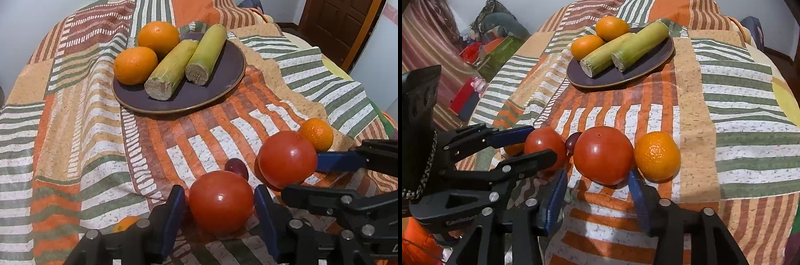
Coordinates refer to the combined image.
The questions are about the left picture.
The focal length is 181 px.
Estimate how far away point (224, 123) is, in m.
0.189
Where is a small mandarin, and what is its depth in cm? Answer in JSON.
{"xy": [316, 133], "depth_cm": 15.3}
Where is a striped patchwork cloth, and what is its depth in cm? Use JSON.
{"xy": [89, 145], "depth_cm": 15.6}
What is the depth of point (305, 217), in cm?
12.0
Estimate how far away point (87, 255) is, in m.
0.048
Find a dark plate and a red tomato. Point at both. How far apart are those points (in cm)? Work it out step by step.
Dark plate: pixel (220, 84), depth ≈ 22.1 cm
Red tomato: pixel (221, 202), depth ≈ 10.5 cm
Gap across the image ≈ 11.2 cm
Depth gap = 22.1 - 10.5 = 11.6 cm
Distance = sqrt(gap across the image^2 + depth gap^2) = sqrt(11.2^2 + 11.6^2) = 16.1 cm
